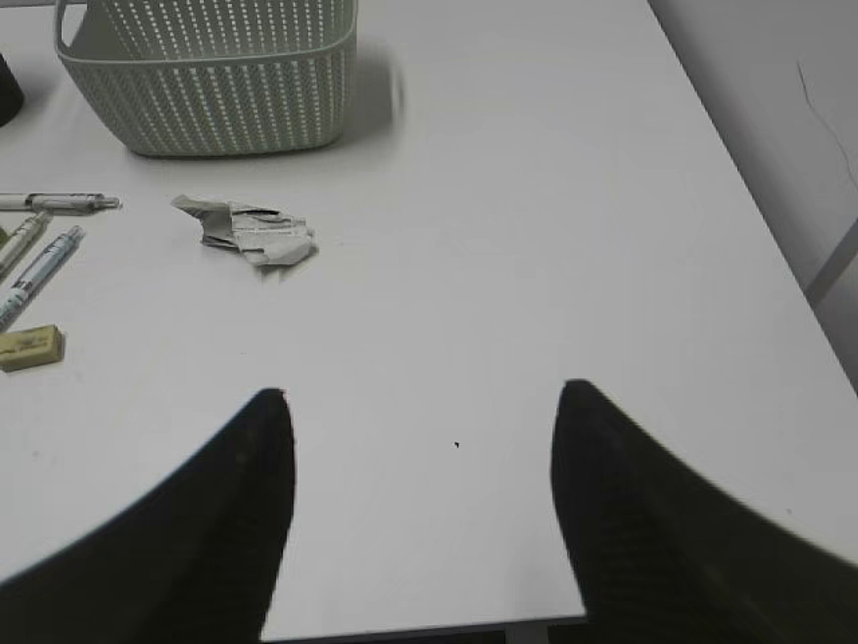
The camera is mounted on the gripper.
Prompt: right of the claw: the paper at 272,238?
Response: No.

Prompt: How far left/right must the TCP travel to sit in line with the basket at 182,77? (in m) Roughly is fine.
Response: Left: 0.15 m.

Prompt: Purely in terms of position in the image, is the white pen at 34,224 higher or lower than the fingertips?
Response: Higher.

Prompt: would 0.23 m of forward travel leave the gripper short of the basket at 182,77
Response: Yes.

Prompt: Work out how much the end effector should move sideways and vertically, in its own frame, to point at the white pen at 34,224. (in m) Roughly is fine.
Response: Left: 0.26 m; down: 0.07 m.

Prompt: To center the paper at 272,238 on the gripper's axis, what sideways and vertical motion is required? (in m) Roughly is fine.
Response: Left: 0.10 m; down: 0.07 m.

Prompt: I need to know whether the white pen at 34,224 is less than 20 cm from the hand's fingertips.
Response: No.

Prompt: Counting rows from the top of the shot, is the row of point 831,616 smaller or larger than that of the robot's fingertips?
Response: Larger.

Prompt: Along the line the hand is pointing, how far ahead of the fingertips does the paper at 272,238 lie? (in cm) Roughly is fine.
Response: 32 cm.

